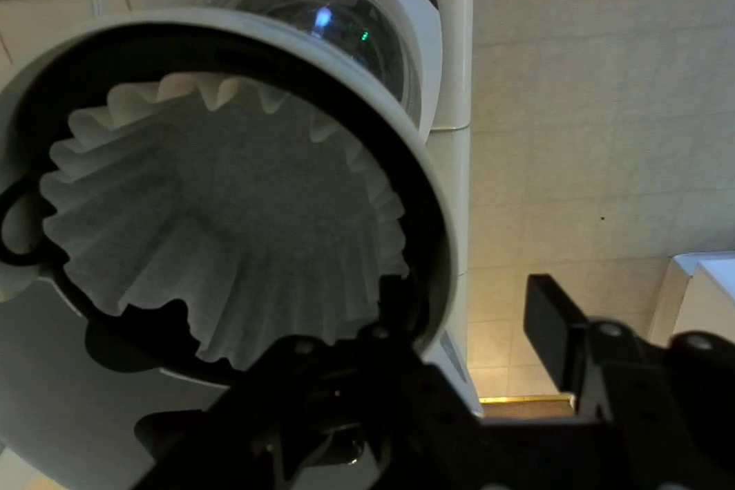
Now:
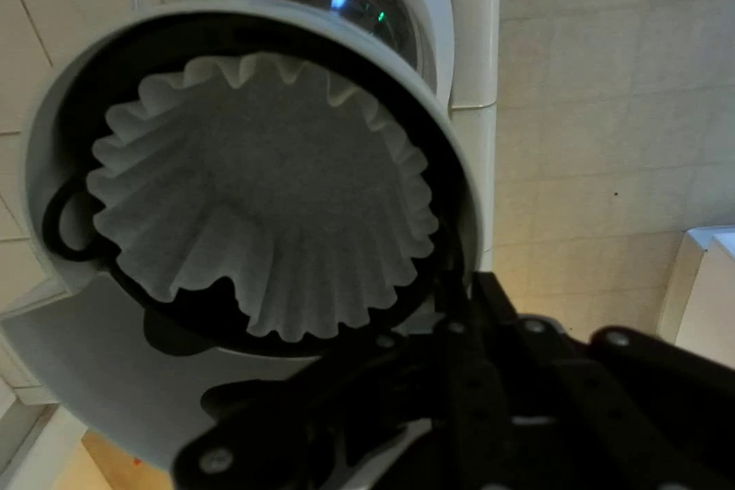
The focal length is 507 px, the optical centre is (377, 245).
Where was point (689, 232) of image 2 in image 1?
[674, 258]
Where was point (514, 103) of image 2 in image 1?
[501, 126]
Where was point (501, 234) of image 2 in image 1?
[488, 256]
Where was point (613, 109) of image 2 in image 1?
[599, 134]
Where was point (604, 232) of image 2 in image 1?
[590, 256]
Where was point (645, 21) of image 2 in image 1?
[631, 49]
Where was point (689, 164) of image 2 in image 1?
[675, 191]
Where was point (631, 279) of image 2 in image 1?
[617, 304]
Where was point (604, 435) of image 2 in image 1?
on the gripper
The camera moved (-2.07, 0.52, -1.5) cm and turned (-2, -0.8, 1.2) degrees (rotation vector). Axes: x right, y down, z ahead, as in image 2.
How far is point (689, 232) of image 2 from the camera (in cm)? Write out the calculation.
Match in image 1: (674, 258)
Lens distortion: small
With the camera's turn undone = (674, 258) rotated by (2, 0.8, -1.2) degrees = (684, 234)
Shift in x = 684 - 689 = -5 px, too small to triangulate
Depth: about 156.7 cm
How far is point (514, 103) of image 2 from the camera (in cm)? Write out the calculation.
Match in image 1: (501, 126)
Lens distortion: small
With the camera's turn undone = (501, 126) rotated by (2, 0.8, -1.2) degrees = (507, 104)
Shift in x = 507 - 514 = -7 px, too small to triangulate
Depth: about 137.3 cm
